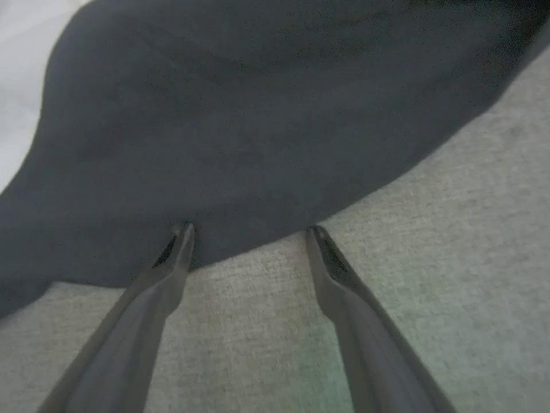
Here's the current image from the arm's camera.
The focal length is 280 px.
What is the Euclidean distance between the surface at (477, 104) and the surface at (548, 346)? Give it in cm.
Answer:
About 8 cm.
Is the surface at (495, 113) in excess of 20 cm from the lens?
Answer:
No.
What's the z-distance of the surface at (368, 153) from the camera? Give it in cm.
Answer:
About 11 cm.
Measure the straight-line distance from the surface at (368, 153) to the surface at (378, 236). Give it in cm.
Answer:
About 3 cm.
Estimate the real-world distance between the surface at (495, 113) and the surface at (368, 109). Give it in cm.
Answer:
About 4 cm.
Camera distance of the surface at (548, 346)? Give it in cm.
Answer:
About 9 cm.
